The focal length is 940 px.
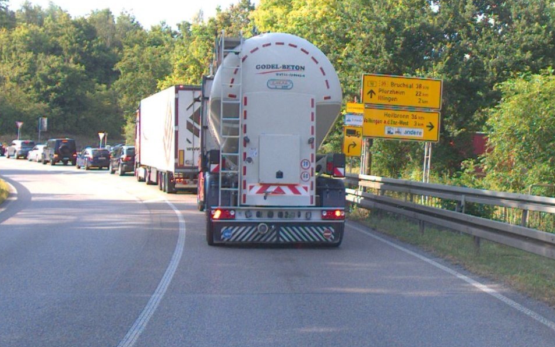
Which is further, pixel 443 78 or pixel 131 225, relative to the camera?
pixel 443 78

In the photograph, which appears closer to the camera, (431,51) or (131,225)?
(131,225)

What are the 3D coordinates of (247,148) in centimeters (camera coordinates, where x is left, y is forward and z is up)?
(54, 1689, 44)

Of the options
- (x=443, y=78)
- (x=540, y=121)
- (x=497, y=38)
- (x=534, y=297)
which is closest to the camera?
(x=534, y=297)

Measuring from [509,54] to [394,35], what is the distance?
476 cm

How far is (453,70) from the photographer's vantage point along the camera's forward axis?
36913 millimetres

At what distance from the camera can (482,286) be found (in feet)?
39.1

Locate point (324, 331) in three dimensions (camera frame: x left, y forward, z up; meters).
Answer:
(-0.44, 8.73, -1.40)

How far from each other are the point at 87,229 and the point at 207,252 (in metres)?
5.32

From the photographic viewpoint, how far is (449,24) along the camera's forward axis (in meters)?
38.9

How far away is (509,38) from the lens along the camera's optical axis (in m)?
37.9

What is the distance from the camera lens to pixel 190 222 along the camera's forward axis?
2309 cm

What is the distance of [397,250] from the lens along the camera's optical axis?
55.5 ft

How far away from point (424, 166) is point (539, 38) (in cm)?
703

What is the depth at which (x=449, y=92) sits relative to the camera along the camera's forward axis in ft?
121

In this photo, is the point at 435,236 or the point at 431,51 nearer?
the point at 435,236

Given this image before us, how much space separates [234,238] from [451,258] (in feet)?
12.7

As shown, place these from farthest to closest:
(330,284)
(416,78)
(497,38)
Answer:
1. (497,38)
2. (416,78)
3. (330,284)

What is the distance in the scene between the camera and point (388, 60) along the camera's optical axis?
36669 mm

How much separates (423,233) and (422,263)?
4.60m

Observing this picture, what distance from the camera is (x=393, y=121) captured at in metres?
31.5

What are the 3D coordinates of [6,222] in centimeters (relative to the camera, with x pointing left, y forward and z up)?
(652, 2329, -112)

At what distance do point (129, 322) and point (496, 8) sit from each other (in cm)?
3435
